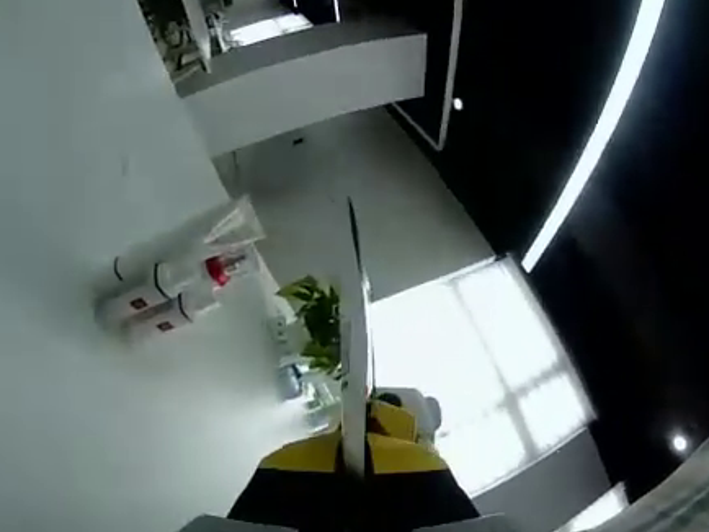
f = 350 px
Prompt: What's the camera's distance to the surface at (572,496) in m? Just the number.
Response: 1.83

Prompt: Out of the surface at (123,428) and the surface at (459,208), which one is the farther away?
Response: surface at (459,208)

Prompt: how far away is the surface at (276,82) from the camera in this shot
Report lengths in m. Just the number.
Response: 2.36

